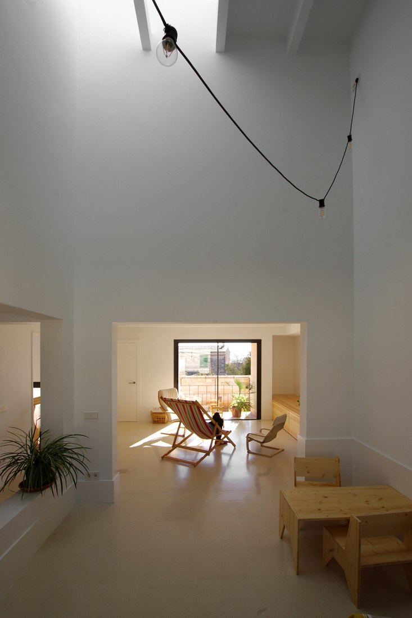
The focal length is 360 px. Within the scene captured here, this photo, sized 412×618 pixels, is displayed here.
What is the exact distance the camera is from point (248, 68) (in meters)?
4.80

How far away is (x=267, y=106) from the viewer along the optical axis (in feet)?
15.6

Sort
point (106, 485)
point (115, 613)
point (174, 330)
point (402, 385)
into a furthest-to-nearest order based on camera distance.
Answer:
point (174, 330)
point (106, 485)
point (402, 385)
point (115, 613)

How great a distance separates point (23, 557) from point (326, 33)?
22.3ft

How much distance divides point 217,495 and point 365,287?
10.5ft

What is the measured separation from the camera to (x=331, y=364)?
4621 mm

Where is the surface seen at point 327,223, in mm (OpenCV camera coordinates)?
(1568, -1095, 4664)

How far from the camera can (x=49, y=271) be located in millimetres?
3754

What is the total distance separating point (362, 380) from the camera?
440 centimetres

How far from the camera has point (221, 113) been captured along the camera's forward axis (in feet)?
15.5

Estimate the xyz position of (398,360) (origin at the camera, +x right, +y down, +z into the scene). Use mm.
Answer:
(1940, 523, 3650)

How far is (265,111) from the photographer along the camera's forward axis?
15.6 ft

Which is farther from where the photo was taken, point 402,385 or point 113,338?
point 113,338

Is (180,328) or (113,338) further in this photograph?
(180,328)

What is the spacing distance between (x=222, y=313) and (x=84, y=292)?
5.74ft

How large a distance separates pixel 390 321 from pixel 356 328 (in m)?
0.79

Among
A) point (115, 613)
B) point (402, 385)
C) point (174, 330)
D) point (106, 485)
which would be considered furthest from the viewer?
point (174, 330)

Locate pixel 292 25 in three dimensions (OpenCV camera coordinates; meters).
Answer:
(1.10, -3.62, 4.62)

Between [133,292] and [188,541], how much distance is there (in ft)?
9.12

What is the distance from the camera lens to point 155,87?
4.70m

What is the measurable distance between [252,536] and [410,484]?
162 centimetres

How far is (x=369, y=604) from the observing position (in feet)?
8.97

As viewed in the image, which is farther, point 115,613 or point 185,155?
point 185,155
